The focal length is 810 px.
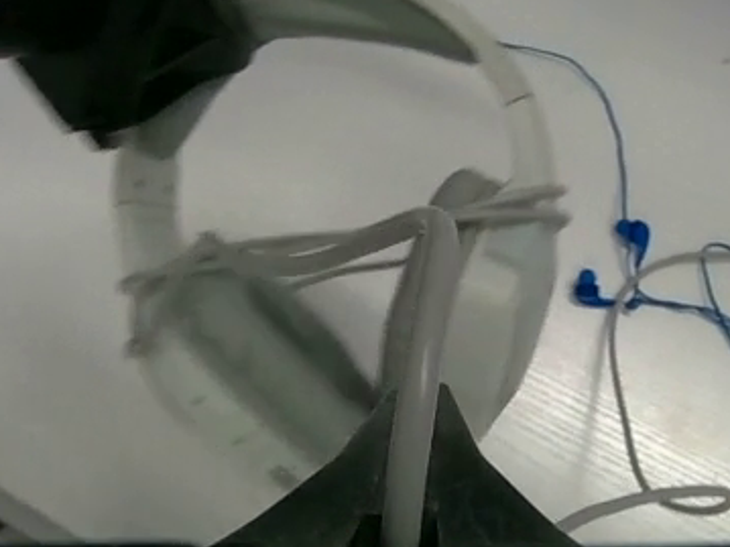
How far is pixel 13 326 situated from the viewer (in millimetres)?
520

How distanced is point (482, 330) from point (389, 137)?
309 mm

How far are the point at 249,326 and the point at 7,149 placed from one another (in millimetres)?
341

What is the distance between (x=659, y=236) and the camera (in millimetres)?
526

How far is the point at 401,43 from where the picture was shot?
0.32 metres

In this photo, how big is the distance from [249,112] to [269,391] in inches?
12.33

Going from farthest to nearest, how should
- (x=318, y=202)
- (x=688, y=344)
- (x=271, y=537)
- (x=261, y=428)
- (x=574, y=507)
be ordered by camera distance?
(x=318, y=202) → (x=688, y=344) → (x=574, y=507) → (x=261, y=428) → (x=271, y=537)

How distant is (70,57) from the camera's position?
0.26 meters

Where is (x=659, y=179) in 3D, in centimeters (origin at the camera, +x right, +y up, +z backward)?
(20.5, 6.5, -54.3)

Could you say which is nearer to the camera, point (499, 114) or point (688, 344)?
point (688, 344)

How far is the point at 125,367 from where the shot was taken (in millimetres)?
507

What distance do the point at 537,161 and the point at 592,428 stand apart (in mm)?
240

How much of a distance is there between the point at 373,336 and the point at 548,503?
5.80 inches

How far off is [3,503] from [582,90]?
0.46m

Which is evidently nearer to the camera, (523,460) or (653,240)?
(523,460)

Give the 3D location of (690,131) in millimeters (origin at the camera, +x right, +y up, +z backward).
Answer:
(232, 102, -556)

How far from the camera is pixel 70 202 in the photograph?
0.55 metres

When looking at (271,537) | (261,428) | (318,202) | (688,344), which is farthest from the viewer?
(318,202)

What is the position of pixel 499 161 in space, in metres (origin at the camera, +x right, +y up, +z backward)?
(0.093, 0.077, -0.551)

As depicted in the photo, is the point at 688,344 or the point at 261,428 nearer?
the point at 261,428

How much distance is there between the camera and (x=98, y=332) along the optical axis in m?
0.52

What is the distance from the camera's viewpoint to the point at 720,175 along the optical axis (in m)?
0.54

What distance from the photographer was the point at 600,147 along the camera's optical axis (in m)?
0.55
